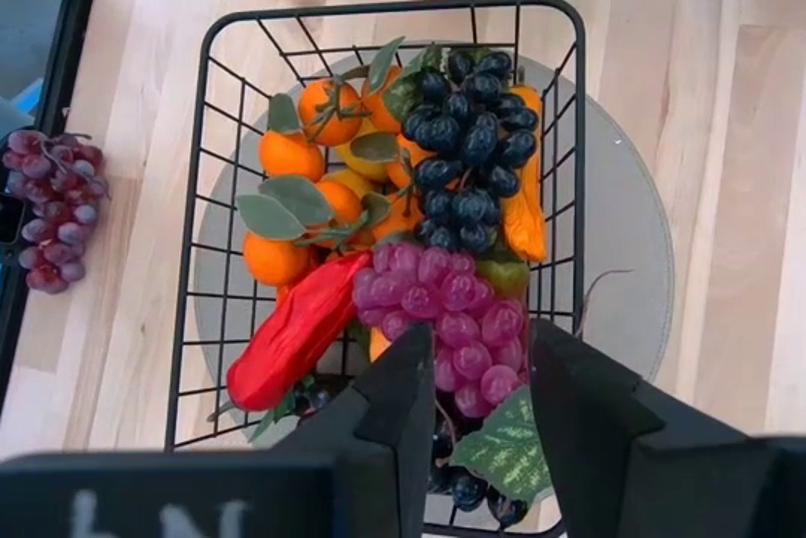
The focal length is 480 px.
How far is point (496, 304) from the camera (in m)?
0.240
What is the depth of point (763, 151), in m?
0.350
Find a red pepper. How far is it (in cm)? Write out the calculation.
Position in the image: (300, 332)
Endpoints: (237, 407), (360, 253)
Size in the image = sqrt((360 - 237)**2 + (407 - 253)**2) = 197 px
Real size ~ 12.0 cm
Depth = focal length * real size / size in the image = 480 * 12.0 / 197 = 29.2 cm
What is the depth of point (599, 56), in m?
0.375
